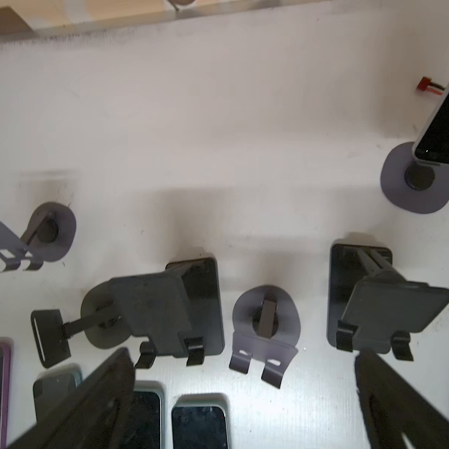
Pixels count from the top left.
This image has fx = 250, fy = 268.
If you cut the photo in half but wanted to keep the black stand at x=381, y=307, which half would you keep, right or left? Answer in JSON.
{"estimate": "right"}

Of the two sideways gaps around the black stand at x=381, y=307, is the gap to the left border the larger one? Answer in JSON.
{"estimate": "yes"}

